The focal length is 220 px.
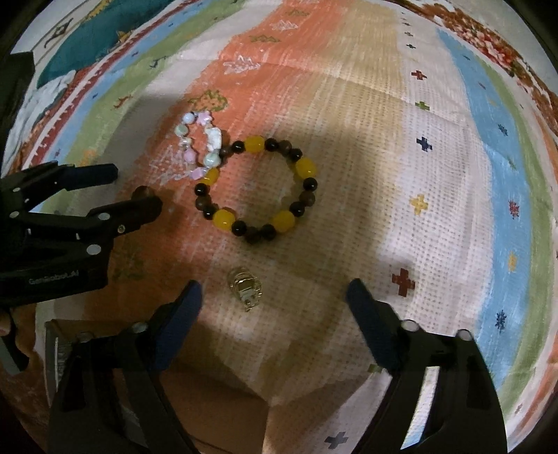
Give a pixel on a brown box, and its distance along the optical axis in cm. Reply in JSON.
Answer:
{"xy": [216, 401], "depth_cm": 9.9}

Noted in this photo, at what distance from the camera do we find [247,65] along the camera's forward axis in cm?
17.6

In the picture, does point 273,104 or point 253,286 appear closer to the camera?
point 253,286

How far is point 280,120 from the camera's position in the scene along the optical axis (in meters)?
0.153

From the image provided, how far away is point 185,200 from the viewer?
5.60 inches

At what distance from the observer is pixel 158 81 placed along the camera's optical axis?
18.3 cm

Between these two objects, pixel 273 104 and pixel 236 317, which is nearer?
pixel 236 317

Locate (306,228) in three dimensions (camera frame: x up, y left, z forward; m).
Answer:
(0.000, -0.018, 0.132)

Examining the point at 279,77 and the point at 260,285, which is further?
the point at 279,77

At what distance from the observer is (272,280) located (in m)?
0.126

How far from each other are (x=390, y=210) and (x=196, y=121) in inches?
6.58

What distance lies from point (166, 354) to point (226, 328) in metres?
0.059

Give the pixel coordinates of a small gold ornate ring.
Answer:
(243, 287)

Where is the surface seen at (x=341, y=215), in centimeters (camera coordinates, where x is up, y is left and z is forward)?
(0.8, -4.0, 13.3)

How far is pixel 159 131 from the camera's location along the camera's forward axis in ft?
0.527

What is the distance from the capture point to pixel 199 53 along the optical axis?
0.191 meters

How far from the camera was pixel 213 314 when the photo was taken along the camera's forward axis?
123 mm

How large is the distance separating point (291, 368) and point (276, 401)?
0.028 metres

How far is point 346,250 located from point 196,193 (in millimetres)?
106

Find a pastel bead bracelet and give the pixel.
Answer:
(212, 138)
